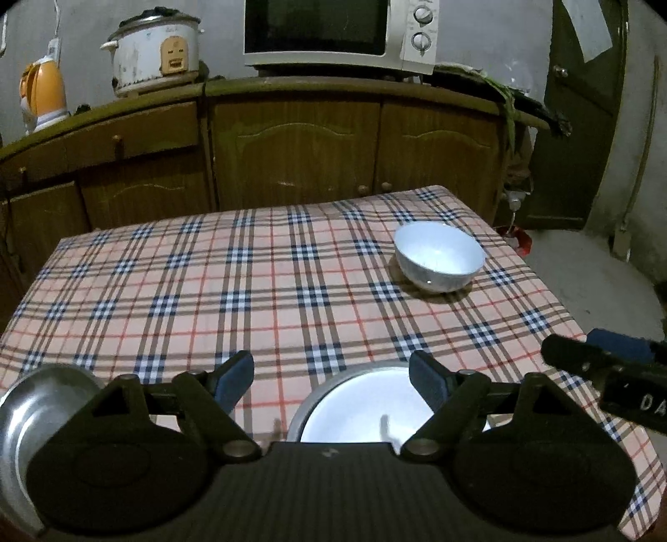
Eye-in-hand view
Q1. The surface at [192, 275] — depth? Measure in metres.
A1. 0.410 m

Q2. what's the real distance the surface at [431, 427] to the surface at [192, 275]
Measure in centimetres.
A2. 41.1 cm

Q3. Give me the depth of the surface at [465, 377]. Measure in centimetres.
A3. 10.0 cm

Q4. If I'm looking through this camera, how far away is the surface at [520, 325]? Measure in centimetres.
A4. 36.5 cm

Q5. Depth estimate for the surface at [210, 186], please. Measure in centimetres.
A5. 65.6 cm

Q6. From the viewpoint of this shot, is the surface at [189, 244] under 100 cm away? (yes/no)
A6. Yes

